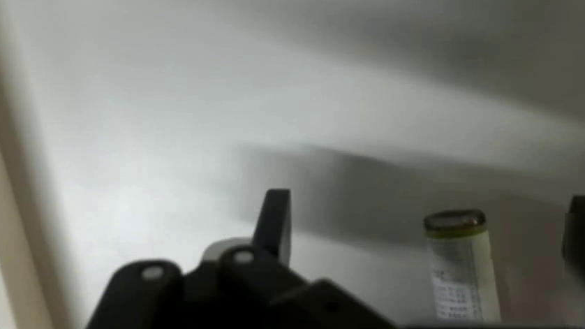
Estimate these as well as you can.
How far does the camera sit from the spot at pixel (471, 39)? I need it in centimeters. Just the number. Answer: 20.7
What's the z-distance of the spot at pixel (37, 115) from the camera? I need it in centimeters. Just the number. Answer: 21.2
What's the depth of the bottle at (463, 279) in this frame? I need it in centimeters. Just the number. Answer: 19.3
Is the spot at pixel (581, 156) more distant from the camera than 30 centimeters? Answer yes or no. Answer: no
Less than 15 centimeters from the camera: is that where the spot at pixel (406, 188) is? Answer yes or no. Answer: no
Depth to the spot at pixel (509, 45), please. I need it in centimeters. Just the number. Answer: 20.7
